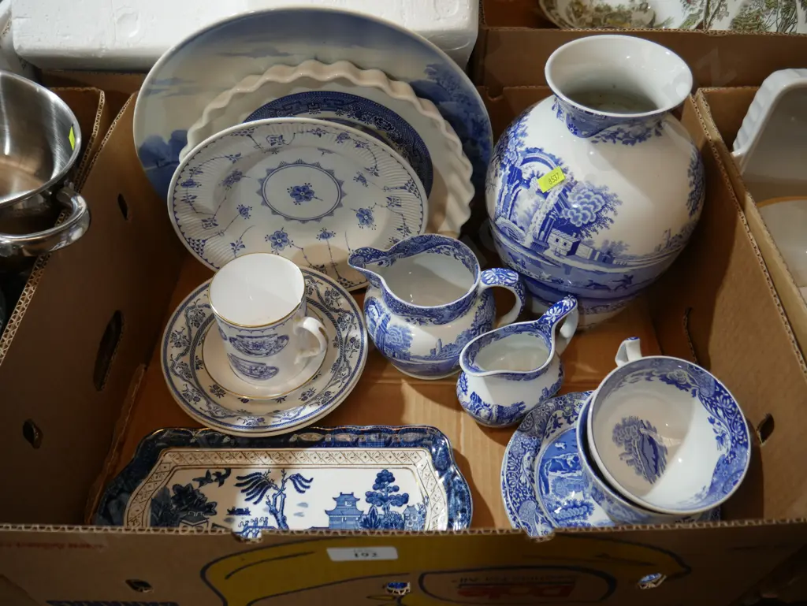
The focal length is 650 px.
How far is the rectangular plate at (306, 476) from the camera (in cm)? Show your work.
Edge pixels: (101, 493), (470, 488)
True size ≈ 29.4 cm
Size in the image = √((470 − 101)² + (493 − 488)²) = 369 px
Depth = focal length × true size ÷ size in the image = 650 × 29.4 ÷ 369 = 51.8 cm
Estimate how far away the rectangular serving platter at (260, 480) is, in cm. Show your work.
Edge pixels: (100, 498), (472, 493)
True size ≈ 29.7 cm
Size in the image = √((472 − 100)² + (498 − 493)²) = 372 px
Depth = focal length × true size ÷ size in the image = 650 × 29.7 ÷ 372 = 51.9 cm
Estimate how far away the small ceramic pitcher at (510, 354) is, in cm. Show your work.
Edge pixels: (456, 382), (577, 328)
True size ≈ 11.7 cm
Size in the image = √((577 − 456)² + (382 − 328)²) = 133 px
Depth = focal length × true size ÷ size in the image = 650 × 11.7 ÷ 133 = 57.2 cm
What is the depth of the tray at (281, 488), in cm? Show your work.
Edge pixels: (101, 497), (471, 493)
True size ≈ 29.6 cm
Size in the image = √((471 − 101)² + (497 − 493)²) = 370 px
Depth = focal length × true size ÷ size in the image = 650 × 29.6 ÷ 370 = 52.0 cm
